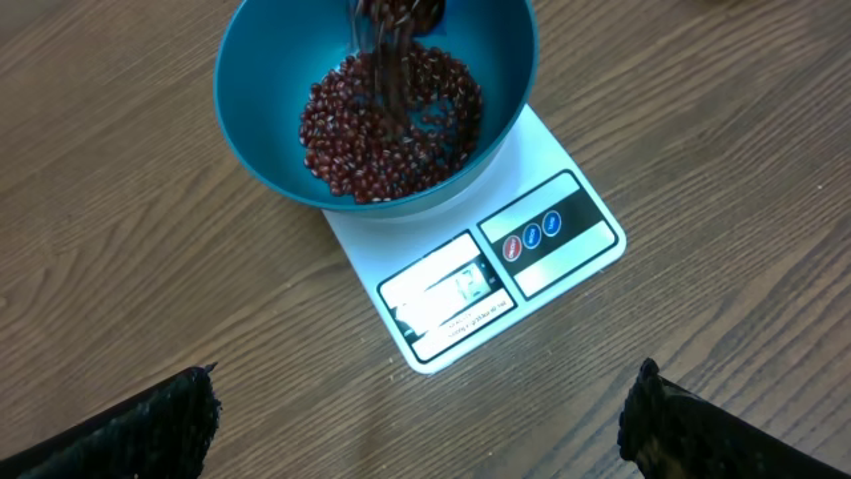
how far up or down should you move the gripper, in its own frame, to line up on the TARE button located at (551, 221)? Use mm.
down by 33

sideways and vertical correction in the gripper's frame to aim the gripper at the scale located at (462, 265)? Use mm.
right by 22; down by 57

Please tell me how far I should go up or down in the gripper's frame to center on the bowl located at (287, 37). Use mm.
up by 68

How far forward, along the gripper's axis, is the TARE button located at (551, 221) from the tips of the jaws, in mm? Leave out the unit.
172

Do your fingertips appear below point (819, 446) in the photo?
no

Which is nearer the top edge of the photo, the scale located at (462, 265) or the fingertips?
the scale located at (462, 265)

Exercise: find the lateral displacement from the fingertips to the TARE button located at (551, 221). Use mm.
right by 76

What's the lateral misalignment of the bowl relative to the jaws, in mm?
left by 85

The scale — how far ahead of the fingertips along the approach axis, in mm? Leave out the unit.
160

